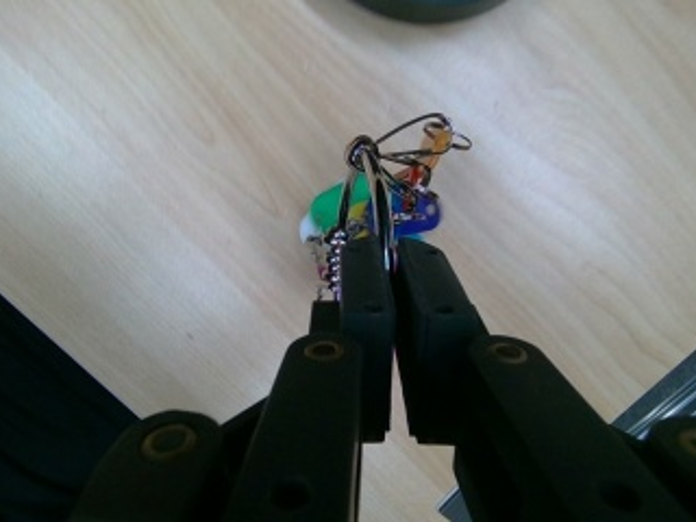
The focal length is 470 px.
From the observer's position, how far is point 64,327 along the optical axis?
0.249m

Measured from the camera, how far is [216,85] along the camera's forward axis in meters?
0.235

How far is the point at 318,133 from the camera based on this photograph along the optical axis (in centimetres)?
24.3

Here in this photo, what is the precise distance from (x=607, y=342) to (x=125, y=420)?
280 millimetres

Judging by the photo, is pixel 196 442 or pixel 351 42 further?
pixel 351 42

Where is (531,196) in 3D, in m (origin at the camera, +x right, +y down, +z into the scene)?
(0.101, -0.035, 0.258)

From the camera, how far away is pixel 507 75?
24.5 centimetres

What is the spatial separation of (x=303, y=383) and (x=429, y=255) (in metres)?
0.049

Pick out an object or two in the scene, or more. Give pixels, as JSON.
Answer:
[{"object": "key ring", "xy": [375, 201]}]

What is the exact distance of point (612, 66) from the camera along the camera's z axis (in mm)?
249

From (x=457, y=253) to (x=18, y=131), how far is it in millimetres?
232

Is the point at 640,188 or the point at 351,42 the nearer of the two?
the point at 351,42

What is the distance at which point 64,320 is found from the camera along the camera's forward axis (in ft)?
0.816

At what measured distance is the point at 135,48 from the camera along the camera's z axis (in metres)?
0.229

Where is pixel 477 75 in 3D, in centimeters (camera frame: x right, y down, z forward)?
(6.7, -9.6, 24.4)

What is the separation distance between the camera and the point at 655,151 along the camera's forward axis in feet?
0.850

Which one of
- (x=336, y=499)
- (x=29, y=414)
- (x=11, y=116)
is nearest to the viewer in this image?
(x=336, y=499)

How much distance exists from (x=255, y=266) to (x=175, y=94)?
95 millimetres
